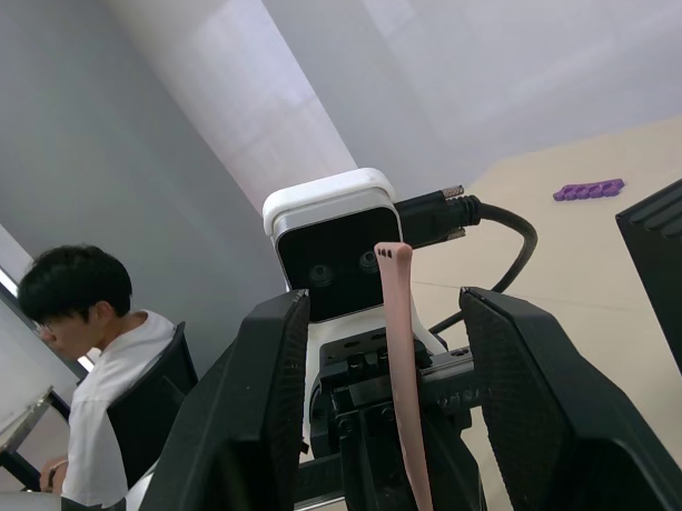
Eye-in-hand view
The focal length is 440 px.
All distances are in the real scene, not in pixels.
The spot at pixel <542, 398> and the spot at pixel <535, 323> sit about 1.5 cm from each other.
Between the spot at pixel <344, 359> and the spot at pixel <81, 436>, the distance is 103.8 cm.
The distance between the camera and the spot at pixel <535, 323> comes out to 7.4 cm.
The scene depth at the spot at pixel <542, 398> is 6.3 cm.
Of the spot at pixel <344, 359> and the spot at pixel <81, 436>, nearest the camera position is the spot at pixel <344, 359>.
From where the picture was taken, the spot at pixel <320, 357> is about 15.9 cm away.
